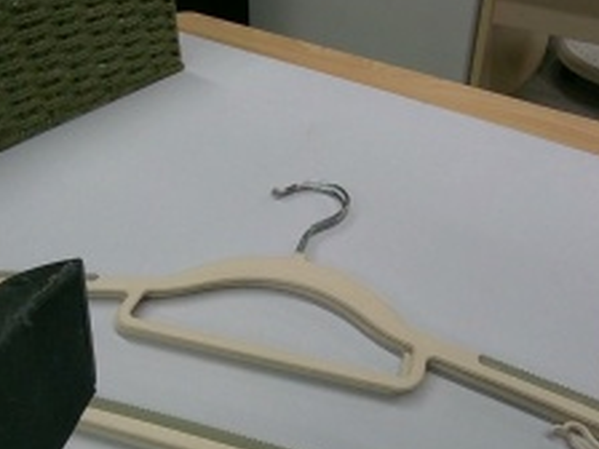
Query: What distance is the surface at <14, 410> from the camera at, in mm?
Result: roughly 70 mm
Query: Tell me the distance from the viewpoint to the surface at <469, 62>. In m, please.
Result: roughly 1.527 m
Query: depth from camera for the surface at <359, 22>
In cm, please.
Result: roughly 162.8 cm
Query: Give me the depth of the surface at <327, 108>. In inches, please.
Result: roughly 19.0 in
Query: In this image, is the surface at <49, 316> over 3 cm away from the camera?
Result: yes
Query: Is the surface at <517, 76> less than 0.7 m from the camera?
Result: no
